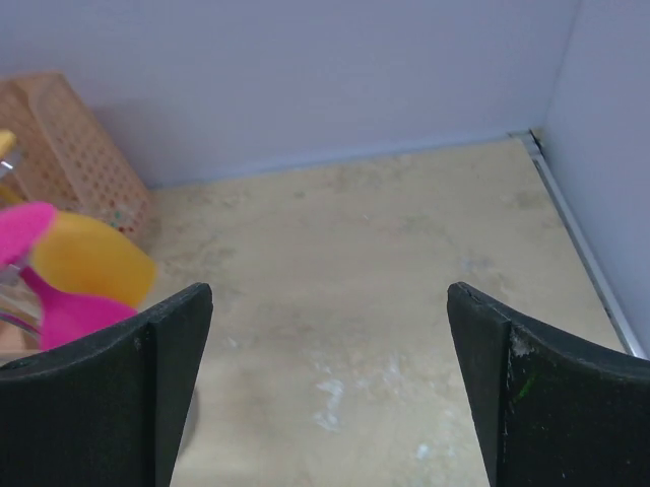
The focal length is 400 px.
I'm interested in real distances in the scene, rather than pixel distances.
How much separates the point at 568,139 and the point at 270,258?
51.5 centimetres

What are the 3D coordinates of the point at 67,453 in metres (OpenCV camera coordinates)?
(-0.047, 0.036, 0.070)

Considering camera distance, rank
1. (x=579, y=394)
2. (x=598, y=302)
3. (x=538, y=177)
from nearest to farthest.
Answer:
(x=579, y=394), (x=598, y=302), (x=538, y=177)

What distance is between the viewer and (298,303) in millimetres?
574

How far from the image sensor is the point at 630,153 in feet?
1.61

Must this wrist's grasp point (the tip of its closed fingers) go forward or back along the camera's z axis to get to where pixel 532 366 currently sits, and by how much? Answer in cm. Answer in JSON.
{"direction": "back", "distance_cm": 6.2}

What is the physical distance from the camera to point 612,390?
6.3cm

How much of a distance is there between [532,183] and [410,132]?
231 mm

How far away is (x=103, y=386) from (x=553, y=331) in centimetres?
10.2

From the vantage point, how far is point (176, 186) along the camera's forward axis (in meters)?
0.79

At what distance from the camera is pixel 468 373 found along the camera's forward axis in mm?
129

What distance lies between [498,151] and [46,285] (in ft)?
2.21

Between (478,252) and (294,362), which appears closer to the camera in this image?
(294,362)

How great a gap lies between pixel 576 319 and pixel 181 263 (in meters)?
0.58

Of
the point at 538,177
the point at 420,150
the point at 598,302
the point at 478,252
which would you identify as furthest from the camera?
the point at 420,150

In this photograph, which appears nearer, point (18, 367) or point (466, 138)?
point (18, 367)

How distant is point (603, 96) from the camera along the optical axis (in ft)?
1.76

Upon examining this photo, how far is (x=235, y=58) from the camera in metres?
0.63

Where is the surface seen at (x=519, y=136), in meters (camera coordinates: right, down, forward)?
(0.344, -0.206, 0.724)

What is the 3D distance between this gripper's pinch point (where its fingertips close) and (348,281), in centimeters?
43.5

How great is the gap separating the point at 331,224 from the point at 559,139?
16.17 inches

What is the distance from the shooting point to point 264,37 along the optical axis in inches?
23.72

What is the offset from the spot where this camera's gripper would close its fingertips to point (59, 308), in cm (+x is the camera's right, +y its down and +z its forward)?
(-18.8, 2.6, 12.4)

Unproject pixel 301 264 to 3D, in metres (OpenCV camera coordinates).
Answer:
(-0.047, 0.023, 0.616)

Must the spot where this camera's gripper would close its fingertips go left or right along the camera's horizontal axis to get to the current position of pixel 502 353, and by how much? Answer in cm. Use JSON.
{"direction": "right", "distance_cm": 4.5}

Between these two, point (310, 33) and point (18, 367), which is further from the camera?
point (310, 33)

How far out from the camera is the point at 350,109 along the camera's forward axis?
69.8 centimetres
